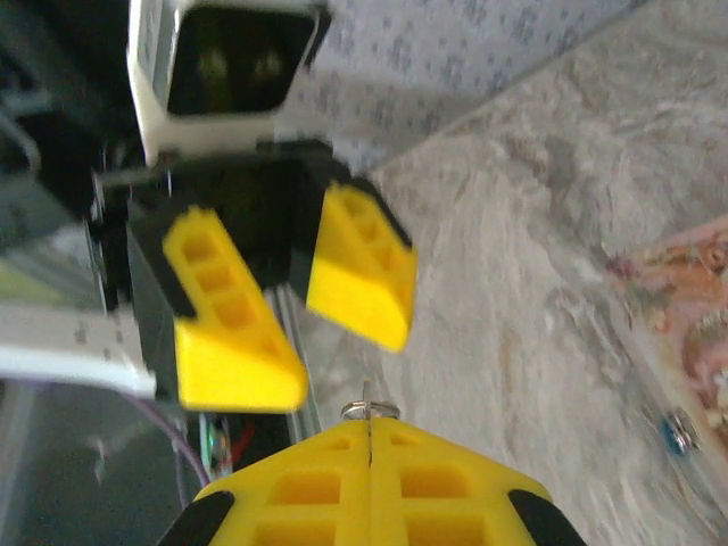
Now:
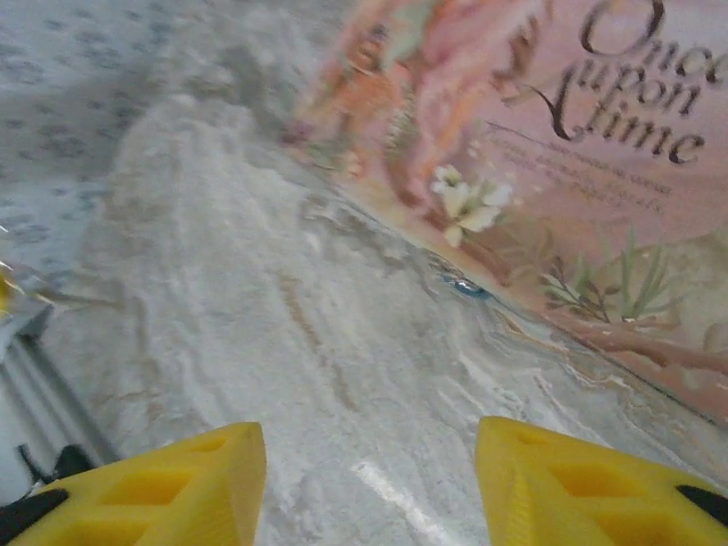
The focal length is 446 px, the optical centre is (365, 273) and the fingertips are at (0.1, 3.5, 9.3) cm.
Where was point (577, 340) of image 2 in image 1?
out of view
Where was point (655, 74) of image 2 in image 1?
out of view
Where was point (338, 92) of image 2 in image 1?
[674, 265]
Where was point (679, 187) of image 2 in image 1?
out of view
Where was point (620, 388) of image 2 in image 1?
out of view
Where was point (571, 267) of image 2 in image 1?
out of view
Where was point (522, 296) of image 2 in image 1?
out of view
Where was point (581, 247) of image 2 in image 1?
out of view
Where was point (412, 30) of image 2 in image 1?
out of view
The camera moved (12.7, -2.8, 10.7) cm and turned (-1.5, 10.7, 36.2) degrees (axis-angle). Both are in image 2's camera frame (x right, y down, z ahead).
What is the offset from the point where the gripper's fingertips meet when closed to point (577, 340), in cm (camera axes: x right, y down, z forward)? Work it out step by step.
Same point in image 1: out of view, so can't triangulate
Estimated depth ~ 15.6 cm
Right of the camera = (x - centre x) * depth / focal length = (577 - 365) * 15.6 / 446 = 7.4 cm
Down from the camera = (y - centre y) * depth / focal length = (340 - 273) * 15.6 / 446 = 2.3 cm
Offset = (right, down, depth) - fingertips = (7.4, 2.3, 15.6) - (0.1, 3.5, 9.3) = (7.3, -1.2, 6.3) cm
Would closing now pinch that exact spot? no
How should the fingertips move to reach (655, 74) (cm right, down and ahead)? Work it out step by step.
Same point in image 1: out of view, so can't triangulate
Estimated depth ~ 15.6 cm
Right of the camera ~ 10.3 cm
Down from the camera ~ -7.1 cm
Offset = (right, down, depth) - fingertips = (10.3, -7.1, 15.6) - (0.1, 3.5, 9.3) = (10.2, -10.6, 6.3) cm
Would closing now pinch that exact spot? no
